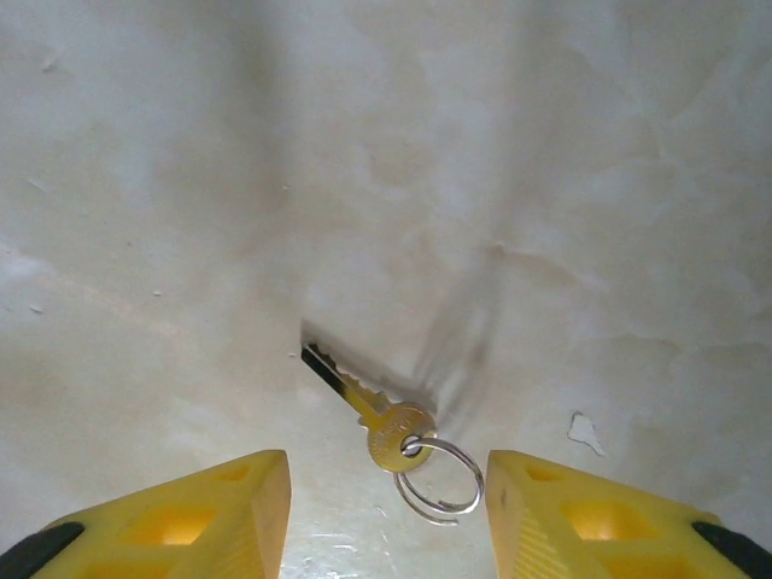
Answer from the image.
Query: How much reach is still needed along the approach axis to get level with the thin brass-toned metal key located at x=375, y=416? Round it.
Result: 0.01 m.
